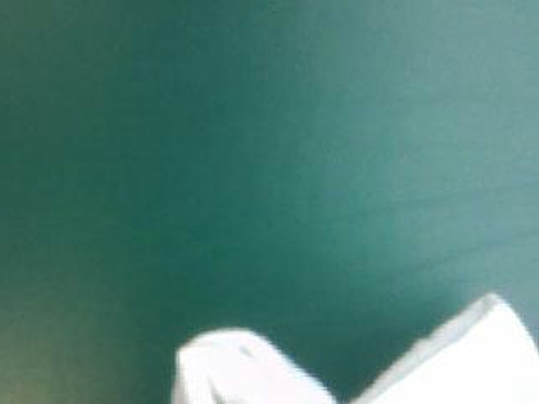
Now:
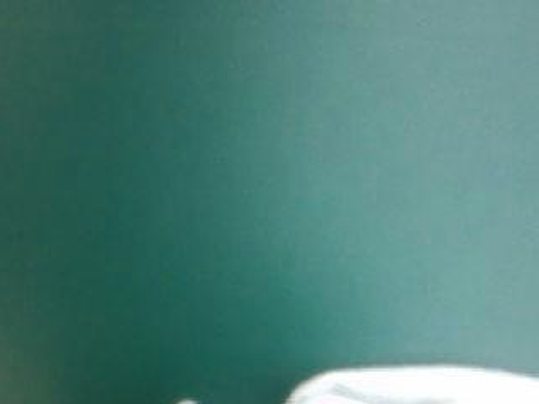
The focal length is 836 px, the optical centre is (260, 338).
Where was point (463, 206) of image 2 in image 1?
out of view
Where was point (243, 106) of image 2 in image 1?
out of view
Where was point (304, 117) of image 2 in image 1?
out of view
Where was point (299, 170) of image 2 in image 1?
out of view
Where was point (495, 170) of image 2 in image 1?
out of view
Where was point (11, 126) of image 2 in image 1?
out of view
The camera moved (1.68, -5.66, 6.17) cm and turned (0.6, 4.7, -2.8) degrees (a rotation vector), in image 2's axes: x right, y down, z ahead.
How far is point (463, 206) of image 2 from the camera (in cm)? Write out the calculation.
Same point in image 1: out of view, so can't triangulate
Depth by eye ≈ 12.6 cm
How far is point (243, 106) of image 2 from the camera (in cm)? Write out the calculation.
Same point in image 1: out of view, so can't triangulate
Depth by eye ≈ 12.6 cm
